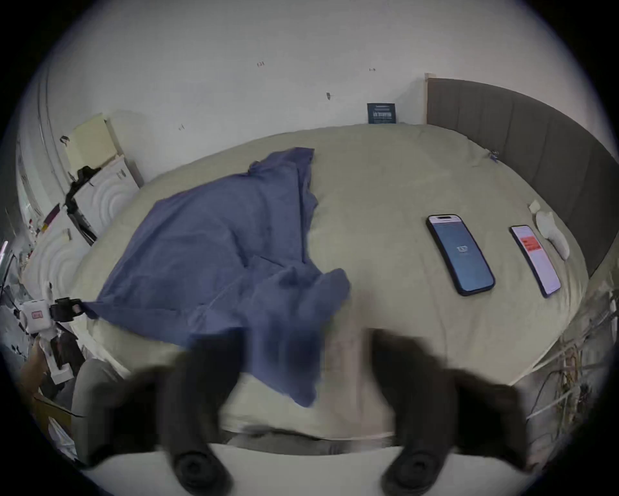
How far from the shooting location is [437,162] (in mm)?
392

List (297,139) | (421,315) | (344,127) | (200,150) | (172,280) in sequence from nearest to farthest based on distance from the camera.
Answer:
(421,315) < (172,280) < (297,139) < (344,127) < (200,150)

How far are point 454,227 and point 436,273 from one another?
0.344 feet

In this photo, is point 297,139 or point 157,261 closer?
point 157,261

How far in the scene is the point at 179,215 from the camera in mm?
393

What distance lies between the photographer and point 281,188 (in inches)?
14.52

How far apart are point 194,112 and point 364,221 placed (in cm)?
128.2

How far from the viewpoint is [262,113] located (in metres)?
0.876

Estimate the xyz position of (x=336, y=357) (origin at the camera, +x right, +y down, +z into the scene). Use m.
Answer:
(0.028, 0.114, 0.169)

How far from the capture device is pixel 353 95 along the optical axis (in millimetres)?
792

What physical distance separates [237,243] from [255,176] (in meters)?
0.234

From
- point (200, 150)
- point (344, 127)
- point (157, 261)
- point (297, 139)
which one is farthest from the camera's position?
point (200, 150)

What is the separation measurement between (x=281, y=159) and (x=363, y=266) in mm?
379

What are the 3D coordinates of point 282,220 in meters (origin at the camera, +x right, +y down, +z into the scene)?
(-0.048, -0.048, 0.314)

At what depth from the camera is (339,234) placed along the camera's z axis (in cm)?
27.9

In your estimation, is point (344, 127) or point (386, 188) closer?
point (386, 188)

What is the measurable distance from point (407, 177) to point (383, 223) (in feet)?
0.592

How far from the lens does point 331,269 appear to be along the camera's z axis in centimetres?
24.1

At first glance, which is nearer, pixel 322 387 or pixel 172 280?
pixel 322 387

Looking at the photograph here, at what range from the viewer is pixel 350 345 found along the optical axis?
0.174m

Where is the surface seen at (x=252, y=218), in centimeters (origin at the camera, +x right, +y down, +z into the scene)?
(-10.6, -5.5, 32.9)

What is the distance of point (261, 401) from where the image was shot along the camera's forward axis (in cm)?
14.8

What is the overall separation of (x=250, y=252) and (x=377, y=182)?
29.5 centimetres
